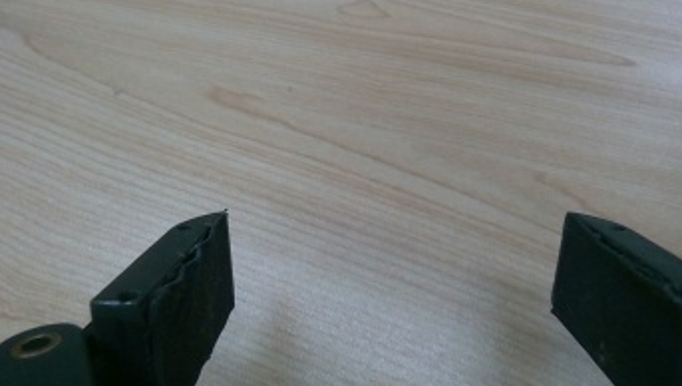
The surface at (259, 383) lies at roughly 0.113 m from the camera.
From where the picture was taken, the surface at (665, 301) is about 0.064 m away.
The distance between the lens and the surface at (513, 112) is 0.148 m.
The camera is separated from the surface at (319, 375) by 0.113 m.
